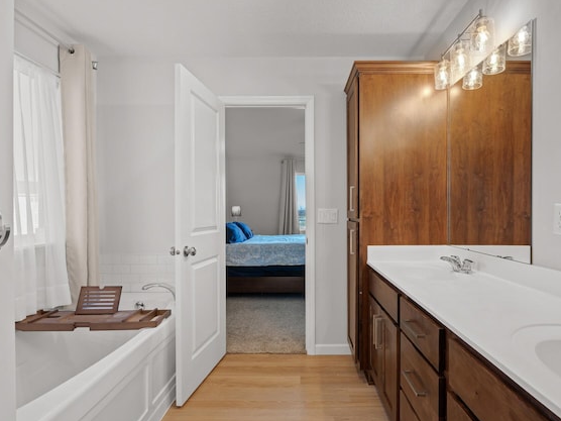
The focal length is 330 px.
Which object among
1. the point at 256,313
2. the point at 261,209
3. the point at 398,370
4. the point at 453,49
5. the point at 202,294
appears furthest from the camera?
the point at 261,209

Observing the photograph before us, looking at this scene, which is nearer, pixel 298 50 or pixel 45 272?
pixel 45 272

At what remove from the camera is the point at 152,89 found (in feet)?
9.01

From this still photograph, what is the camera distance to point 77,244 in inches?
93.0

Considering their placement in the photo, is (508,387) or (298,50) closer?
(508,387)

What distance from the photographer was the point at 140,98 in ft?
9.02

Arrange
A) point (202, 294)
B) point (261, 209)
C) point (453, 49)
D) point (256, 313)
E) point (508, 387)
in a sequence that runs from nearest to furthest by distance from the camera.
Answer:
point (508, 387)
point (453, 49)
point (202, 294)
point (256, 313)
point (261, 209)

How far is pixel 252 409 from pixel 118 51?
276 cm

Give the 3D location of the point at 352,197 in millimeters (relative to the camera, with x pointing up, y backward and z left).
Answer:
(95, -2375, -524)

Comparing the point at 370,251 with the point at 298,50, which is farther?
the point at 298,50

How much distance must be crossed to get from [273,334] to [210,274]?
980mm

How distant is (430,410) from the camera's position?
1113 millimetres

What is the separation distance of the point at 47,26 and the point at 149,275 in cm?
188

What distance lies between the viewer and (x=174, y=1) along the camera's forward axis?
201 centimetres

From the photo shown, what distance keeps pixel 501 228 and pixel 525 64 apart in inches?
29.7

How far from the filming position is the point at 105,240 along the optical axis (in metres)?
2.78

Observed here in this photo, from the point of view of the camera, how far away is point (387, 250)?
7.03ft

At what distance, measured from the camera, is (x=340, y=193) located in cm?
268

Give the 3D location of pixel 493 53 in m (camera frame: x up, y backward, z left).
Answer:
(0.80, -1.64, -1.08)

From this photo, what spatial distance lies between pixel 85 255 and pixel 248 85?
1790mm

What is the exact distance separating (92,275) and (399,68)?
2581 millimetres

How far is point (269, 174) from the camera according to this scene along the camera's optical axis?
7073 millimetres

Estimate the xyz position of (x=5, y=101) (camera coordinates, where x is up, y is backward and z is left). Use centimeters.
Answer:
(25, -79, 64)
